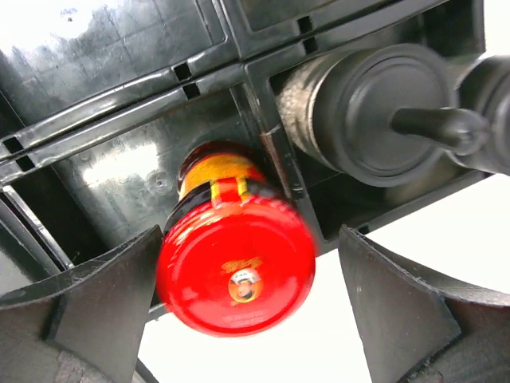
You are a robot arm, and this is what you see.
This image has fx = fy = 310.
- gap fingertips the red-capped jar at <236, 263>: 2.8 cm
